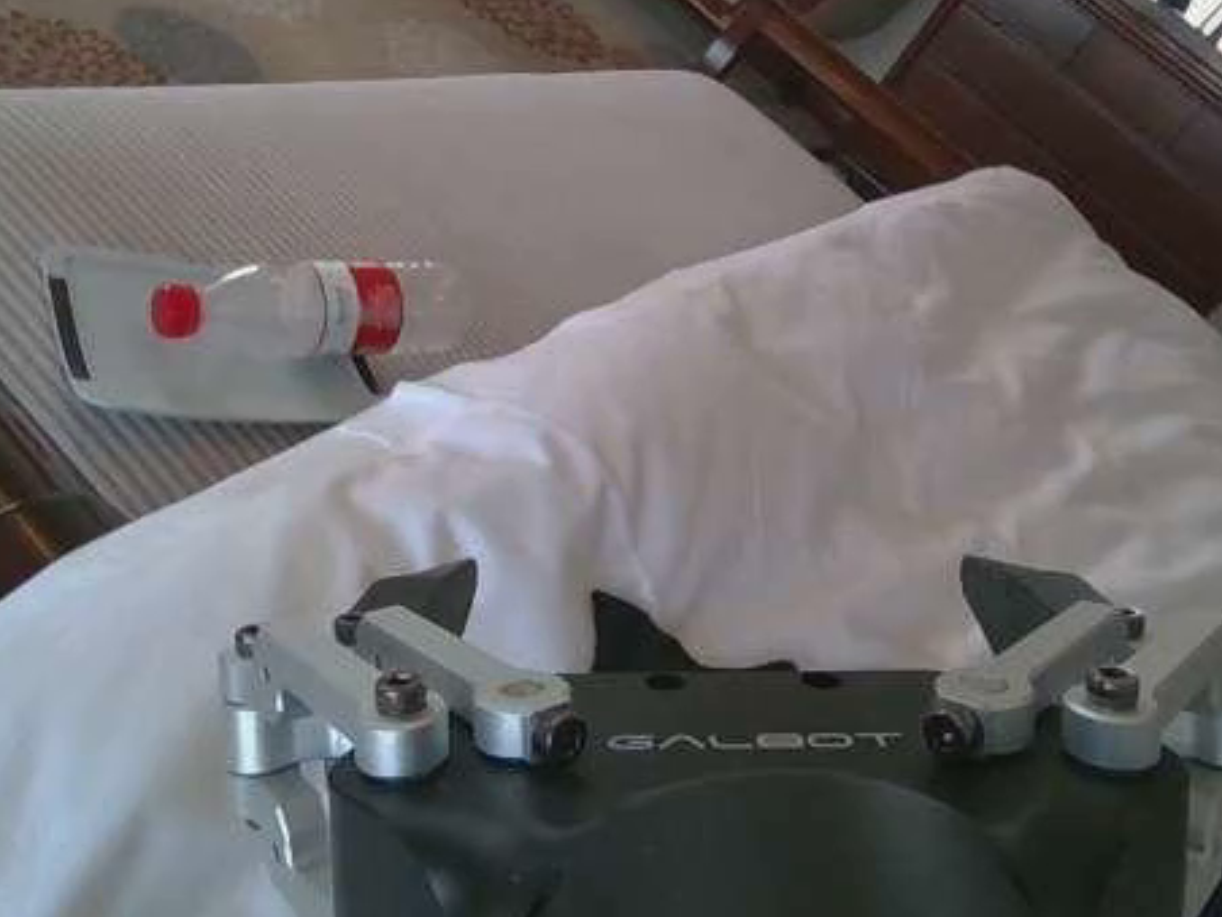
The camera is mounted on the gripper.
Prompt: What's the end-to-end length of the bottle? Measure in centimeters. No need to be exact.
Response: I'd put the bottle at 22 cm.

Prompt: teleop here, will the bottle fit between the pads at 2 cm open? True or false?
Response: False

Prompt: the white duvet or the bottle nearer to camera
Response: The white duvet is nearer.

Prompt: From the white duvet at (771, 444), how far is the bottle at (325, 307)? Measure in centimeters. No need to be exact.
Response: Around 30 cm, point to point.

